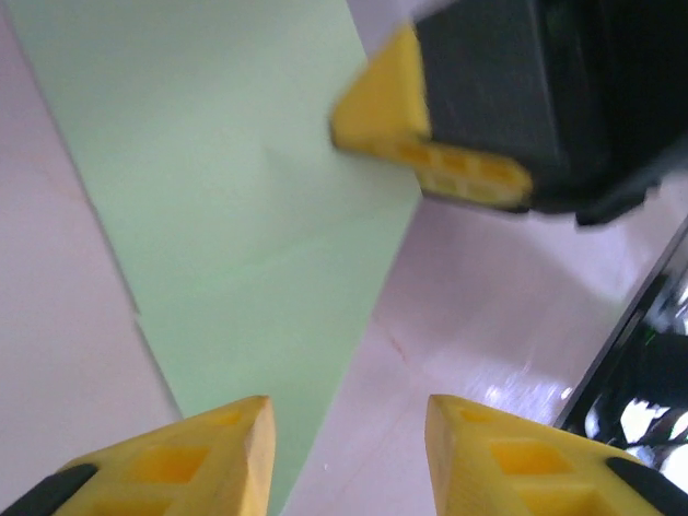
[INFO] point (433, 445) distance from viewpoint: 87 mm
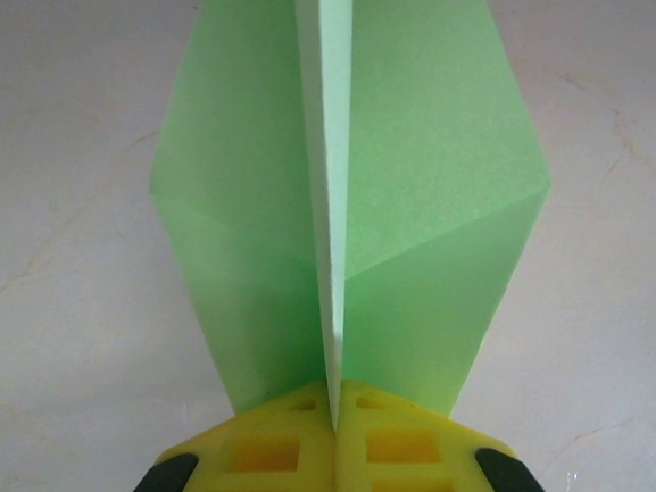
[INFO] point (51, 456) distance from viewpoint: 117 mm
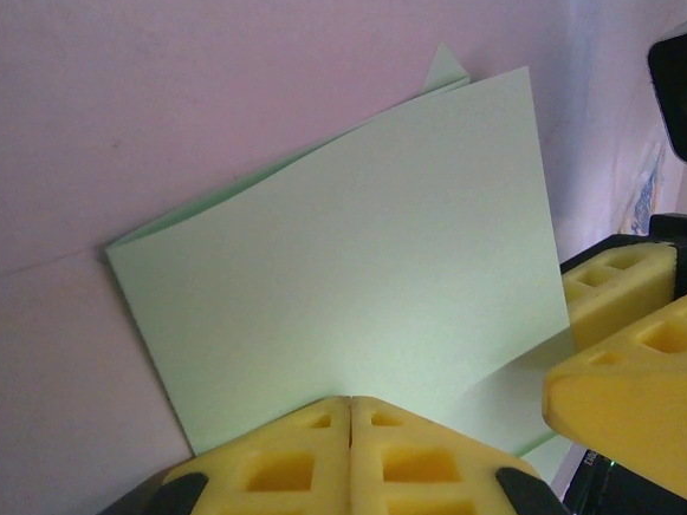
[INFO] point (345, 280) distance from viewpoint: 87 mm
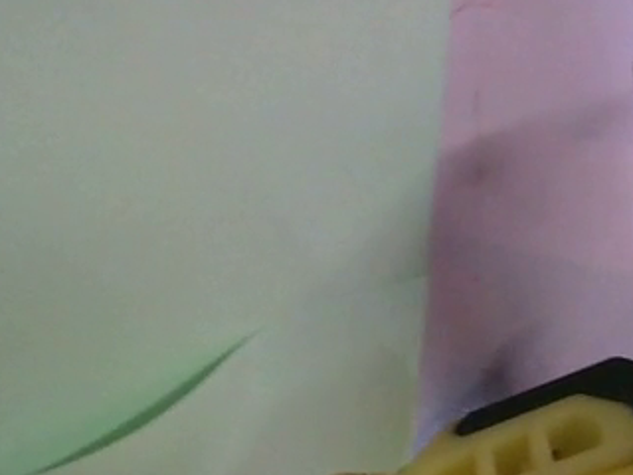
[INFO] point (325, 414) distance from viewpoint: 136 mm
